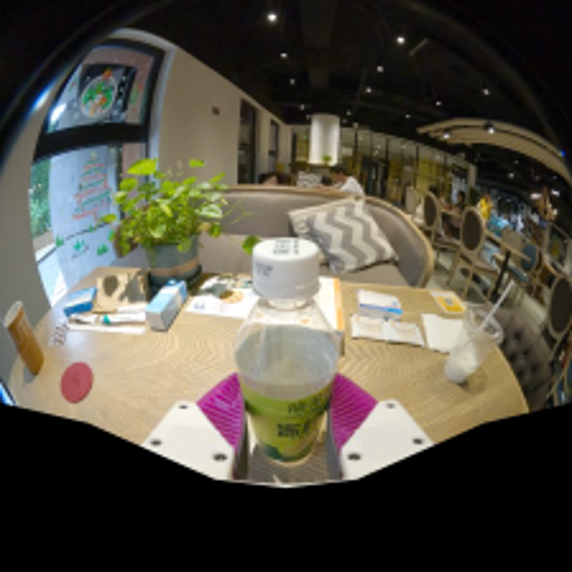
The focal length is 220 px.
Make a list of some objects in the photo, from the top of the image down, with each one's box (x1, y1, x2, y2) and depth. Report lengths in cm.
- green potted plant: [112, 158, 237, 286], 36.1 cm
- gray chevron pillow: [296, 171, 322, 189], 357.1 cm
- gray sofa: [199, 186, 434, 286], 139.2 cm
- wooden chair: [421, 192, 460, 260], 219.6 cm
- gray chevron pillow: [306, 202, 398, 273], 112.5 cm
- wooden chair: [447, 207, 498, 299], 160.4 cm
- blue and white box: [146, 281, 189, 332], 33.6 cm
- blue and white box: [358, 289, 403, 319], 42.0 cm
- white tissue packet: [352, 314, 424, 347], 38.9 cm
- white paper napkin: [421, 314, 462, 352], 37.3 cm

